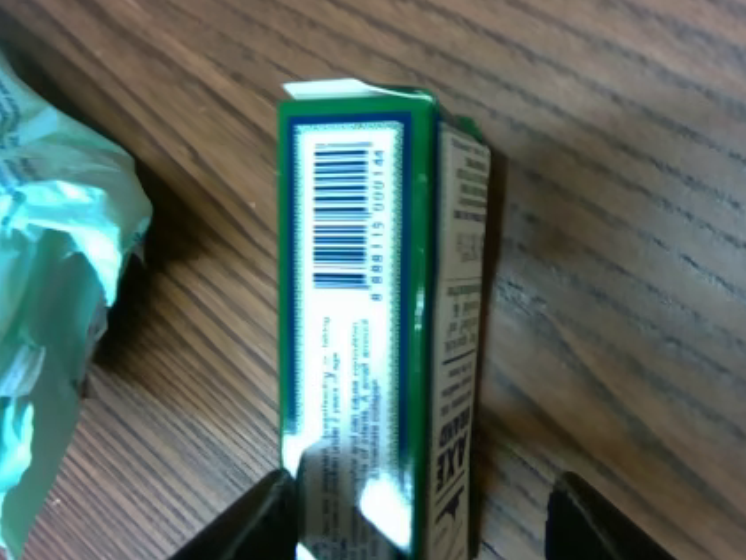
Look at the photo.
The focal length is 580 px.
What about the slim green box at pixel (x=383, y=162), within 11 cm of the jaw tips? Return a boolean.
True
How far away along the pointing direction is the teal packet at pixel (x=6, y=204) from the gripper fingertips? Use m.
0.016
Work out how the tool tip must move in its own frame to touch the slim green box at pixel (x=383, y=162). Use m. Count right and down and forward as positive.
-0.006, -0.052, 0.017
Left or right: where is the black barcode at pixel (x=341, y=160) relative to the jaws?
left
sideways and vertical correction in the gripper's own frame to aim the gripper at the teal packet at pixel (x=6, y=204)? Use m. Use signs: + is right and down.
-0.066, -0.046
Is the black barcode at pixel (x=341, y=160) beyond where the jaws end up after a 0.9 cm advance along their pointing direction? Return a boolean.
True
